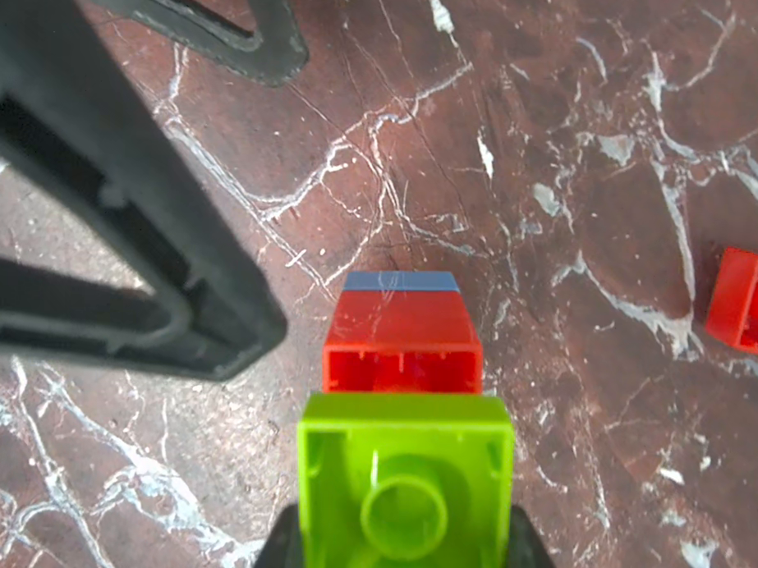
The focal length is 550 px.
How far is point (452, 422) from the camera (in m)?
0.081
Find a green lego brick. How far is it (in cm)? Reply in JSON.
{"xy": [404, 460], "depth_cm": 8.1}
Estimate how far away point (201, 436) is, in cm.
21.6
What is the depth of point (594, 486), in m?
0.225
